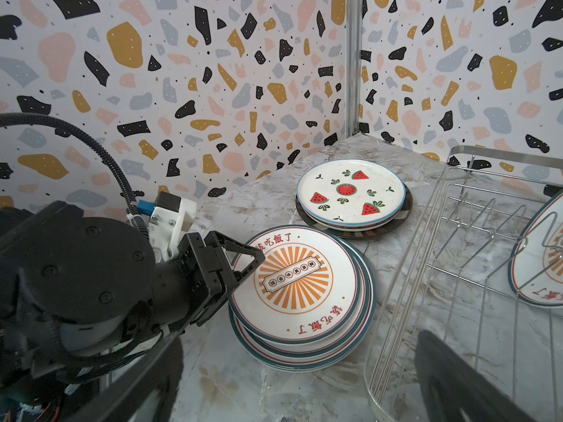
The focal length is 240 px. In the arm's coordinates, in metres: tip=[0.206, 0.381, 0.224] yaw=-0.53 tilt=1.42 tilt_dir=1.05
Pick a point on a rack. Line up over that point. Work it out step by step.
Rack: at (562, 359)
Where the gripper would land: below the image
Offset right in the image ≈ 0.262 m
Offset up in the image ≈ 0.068 m
Image right, in the arm's axes = (cos(yaw), sin(yaw)) = (cos(-0.53), sin(-0.53)) = (0.863, -0.506)
Image up, in the arm's axes = (-sin(yaw), cos(yaw)) = (0.506, 0.863)
Move = offset right × image right + offset up × image up = 0.262 × (0.863, -0.506) + 0.068 × (0.506, 0.863) = (0.261, -0.074) m
Target = tip + move = (0.206, 0.381) + (0.261, -0.074) = (0.467, 0.307) m
Length of the move = √(0.261² + (-0.074)²) = 0.271 m
Lined up before the move (within 0.02 m)? 0.271 ≥ 0.02, so no
